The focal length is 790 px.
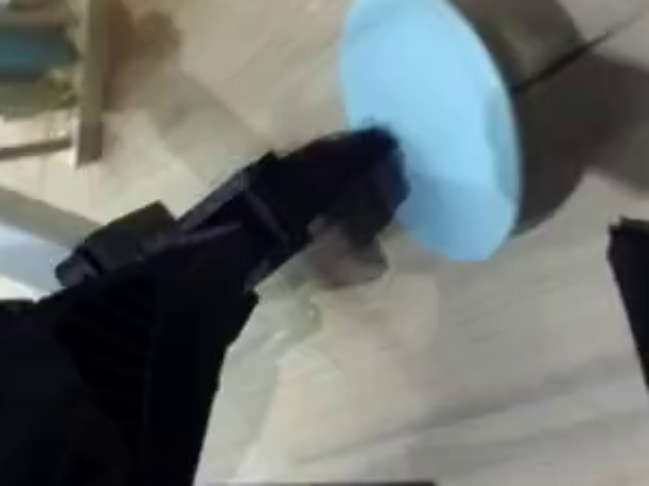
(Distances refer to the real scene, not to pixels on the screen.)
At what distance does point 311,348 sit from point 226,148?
11.1 centimetres

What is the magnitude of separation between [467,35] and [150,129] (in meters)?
0.237

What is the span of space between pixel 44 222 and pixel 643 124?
0.239 meters

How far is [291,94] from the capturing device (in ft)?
1.239

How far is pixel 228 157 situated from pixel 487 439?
18.9cm

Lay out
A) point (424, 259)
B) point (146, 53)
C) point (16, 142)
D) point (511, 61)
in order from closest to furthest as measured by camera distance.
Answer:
point (511, 61) < point (424, 259) < point (146, 53) < point (16, 142)

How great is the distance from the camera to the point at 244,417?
1.514 ft

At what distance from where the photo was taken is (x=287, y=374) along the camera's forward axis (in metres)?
0.430

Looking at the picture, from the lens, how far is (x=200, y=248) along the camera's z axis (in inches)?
6.96

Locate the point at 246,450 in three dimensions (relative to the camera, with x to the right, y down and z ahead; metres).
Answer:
(-0.043, 0.117, 0.468)

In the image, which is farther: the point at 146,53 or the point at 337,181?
the point at 146,53

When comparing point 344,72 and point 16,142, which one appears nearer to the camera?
point 344,72

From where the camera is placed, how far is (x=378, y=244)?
0.368 meters

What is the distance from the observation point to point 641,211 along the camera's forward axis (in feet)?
0.934

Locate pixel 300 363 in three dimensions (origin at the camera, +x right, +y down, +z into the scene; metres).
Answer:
(-0.011, 0.062, 0.421)

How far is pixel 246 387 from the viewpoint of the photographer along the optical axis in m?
0.453

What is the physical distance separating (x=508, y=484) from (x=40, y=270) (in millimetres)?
218

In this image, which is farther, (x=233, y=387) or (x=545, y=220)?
(x=233, y=387)

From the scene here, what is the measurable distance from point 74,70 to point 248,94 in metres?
0.117

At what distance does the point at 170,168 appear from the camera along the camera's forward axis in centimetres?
44.7

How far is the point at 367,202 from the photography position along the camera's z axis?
0.366 m

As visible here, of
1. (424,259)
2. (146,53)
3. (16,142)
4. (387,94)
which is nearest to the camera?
(387,94)

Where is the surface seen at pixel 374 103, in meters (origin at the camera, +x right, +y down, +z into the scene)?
(0.021, -0.060, 0.336)
